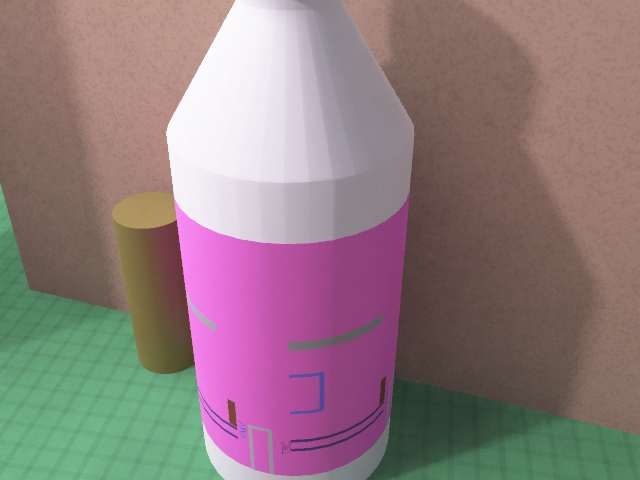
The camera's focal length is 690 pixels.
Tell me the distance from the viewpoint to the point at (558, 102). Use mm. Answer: 204 mm
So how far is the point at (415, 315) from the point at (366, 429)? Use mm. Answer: 55 mm
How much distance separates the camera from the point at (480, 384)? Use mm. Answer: 270 mm
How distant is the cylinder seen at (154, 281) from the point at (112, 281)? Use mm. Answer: 60 mm
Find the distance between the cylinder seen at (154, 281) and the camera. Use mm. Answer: 258 mm
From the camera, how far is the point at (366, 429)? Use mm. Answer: 225 mm
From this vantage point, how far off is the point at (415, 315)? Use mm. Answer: 263 mm
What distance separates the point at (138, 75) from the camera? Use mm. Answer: 248 mm
